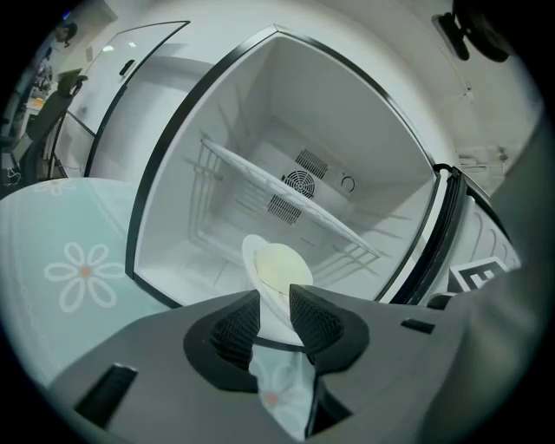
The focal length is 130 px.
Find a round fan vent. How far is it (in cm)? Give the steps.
Location: (299, 180)
Endpoints: (290, 173), (314, 189)
Size in the image = sqrt((314 - 290)^2 + (189 - 173)^2) = 29 px
Real size: about 7.3 cm
Depth = focal length * real size / size in the image = 130 * 7.3 / 29 = 32.7 cm
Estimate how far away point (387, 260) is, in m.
0.187
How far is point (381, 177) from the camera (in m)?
0.254
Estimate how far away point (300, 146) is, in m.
0.302
